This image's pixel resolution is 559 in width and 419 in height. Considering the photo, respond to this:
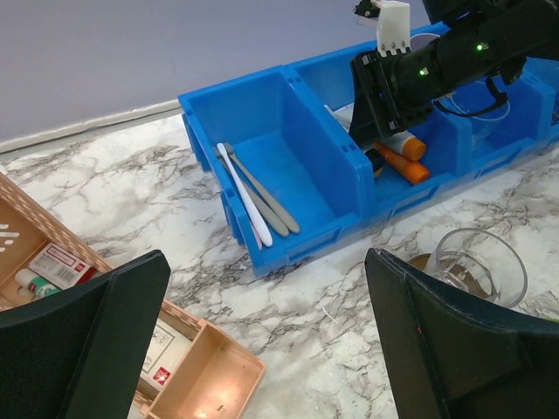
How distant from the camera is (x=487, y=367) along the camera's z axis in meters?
0.064

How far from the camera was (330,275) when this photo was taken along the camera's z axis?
1.418 ft

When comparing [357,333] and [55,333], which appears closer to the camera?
[55,333]

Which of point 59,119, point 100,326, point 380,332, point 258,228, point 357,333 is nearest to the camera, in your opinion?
point 100,326

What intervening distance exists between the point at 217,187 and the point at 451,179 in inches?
12.67

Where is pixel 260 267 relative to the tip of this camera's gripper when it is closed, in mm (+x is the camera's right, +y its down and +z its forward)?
(-17, 41, 233)

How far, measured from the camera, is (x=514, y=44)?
269mm

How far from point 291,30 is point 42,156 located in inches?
17.83

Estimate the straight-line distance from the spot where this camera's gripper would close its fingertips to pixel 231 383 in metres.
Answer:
0.271

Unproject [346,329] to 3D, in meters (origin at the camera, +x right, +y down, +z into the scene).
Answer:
(0.074, 0.134, 0.397)

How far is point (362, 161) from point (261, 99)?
19.2 cm

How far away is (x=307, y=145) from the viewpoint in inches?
18.61

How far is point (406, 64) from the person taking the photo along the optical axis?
0.351 metres

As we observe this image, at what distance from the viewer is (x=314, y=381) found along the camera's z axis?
0.367m

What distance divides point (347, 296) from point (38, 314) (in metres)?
0.375

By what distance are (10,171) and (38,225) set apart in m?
0.207

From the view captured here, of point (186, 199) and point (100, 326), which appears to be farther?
point (186, 199)

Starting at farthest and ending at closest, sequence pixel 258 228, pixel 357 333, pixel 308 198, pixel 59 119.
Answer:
pixel 59 119 → pixel 308 198 → pixel 258 228 → pixel 357 333

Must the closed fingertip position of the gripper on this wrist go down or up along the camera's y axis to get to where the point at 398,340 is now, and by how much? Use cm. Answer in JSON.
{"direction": "down", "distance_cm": 2.3}

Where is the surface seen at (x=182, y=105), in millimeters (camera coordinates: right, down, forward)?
(-127, -137, 430)

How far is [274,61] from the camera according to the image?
24.49 inches

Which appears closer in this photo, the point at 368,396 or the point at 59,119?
the point at 368,396

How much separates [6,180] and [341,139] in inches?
12.60

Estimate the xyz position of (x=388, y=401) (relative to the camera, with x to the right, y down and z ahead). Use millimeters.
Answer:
(111, 198, 358)

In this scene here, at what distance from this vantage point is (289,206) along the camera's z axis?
0.479 m

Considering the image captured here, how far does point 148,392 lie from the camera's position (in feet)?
1.076

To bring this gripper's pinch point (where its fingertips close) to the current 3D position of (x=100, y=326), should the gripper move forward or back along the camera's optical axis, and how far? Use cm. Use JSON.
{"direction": "back", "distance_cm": 5.5}
